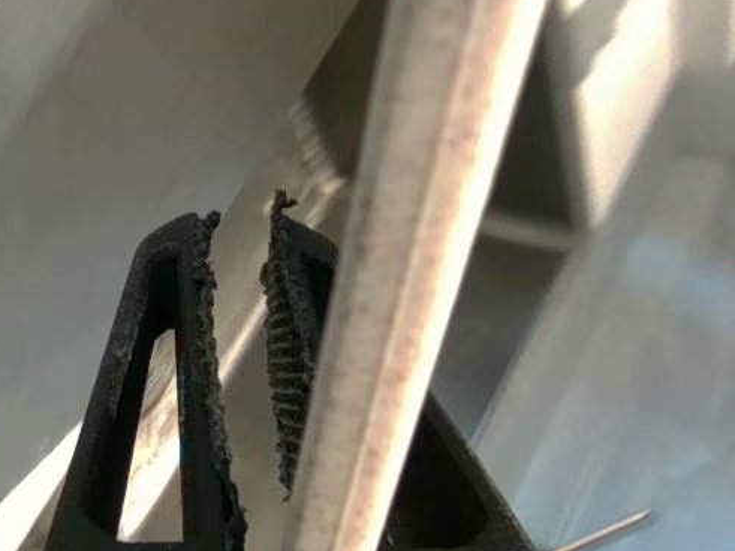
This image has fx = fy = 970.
Measure how far the surface at x=704, y=499 and the surface at x=237, y=20 are from each other. (Unit: cm) No need to be exact.
That's roughly 58 centimetres.
Measure how far the surface at x=645, y=240 and the surface at x=42, y=33 are from each other. (Unit: cm) No need to be exact.
That's roughly 69 centimetres.
Measure how far the surface at x=669, y=258 and the surface at x=104, y=265 are from each other. (Unit: cm) No need to be exact.
That's roughly 66 centimetres.
